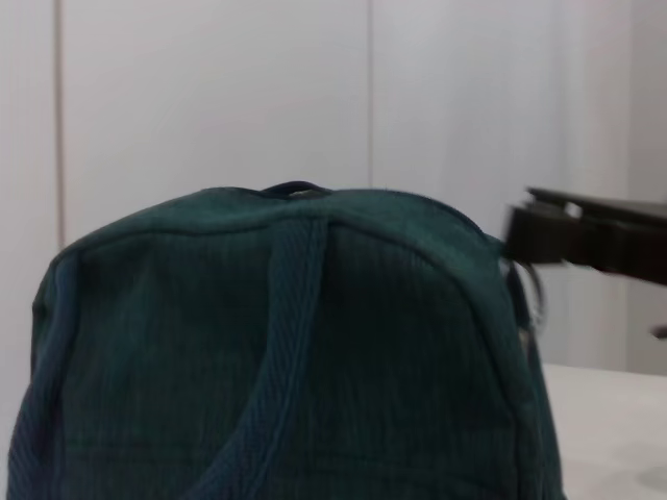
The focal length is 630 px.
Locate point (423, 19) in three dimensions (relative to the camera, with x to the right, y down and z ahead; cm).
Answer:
(12.3, -29.8, 81.3)

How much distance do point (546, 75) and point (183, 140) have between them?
82.2 cm

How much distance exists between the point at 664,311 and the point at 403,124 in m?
1.128

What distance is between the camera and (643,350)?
1622 millimetres

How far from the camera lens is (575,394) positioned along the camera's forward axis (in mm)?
723

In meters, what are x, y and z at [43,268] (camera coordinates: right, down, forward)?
(-0.197, 0.010, 0.444)

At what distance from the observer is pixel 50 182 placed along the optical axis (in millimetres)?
448

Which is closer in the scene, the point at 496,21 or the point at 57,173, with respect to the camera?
the point at 57,173

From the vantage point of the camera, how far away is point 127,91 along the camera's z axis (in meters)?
0.491

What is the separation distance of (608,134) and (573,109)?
0.759 feet

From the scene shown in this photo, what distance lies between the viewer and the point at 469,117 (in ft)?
3.021

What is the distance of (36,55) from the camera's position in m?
0.437

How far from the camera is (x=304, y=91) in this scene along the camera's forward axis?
645mm

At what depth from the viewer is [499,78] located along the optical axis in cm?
98.9

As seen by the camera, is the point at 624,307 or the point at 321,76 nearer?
the point at 321,76

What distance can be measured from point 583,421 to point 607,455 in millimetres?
87

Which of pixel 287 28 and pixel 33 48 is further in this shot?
pixel 287 28
